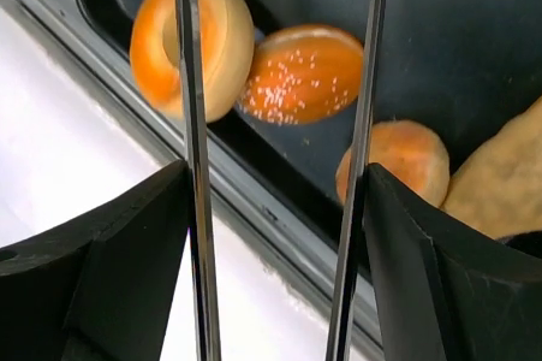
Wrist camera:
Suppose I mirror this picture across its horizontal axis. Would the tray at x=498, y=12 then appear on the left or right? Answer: right
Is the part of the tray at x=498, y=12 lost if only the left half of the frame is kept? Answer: yes
